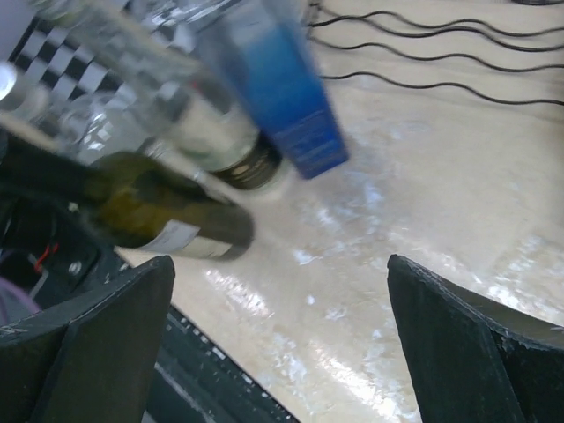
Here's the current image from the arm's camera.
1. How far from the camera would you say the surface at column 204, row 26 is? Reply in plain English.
Around 0.185 m.
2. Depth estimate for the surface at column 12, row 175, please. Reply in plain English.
Maybe 0.188 m.
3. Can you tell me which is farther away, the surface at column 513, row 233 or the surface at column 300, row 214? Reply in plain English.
Probably the surface at column 300, row 214.
